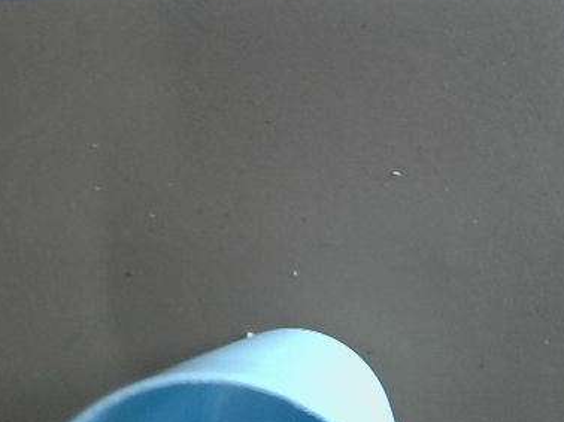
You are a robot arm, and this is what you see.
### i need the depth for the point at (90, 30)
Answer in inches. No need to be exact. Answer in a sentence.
Seen from the camera, the point at (90, 30) lies at a depth of 8 in.

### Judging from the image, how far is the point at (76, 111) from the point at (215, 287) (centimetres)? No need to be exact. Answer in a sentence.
The real-world distance between the point at (76, 111) and the point at (215, 287) is approximately 7 cm.

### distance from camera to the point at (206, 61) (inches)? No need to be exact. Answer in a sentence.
The distance between the lens and the point at (206, 61) is 8 in.

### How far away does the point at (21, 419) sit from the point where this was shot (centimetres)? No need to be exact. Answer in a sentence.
Along the camera's viewing axis, the point at (21, 419) is 22 cm out.

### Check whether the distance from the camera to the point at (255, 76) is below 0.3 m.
Yes.

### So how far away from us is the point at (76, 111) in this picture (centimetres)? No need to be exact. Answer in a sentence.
In this image, the depth of the point at (76, 111) is roughly 21 cm.

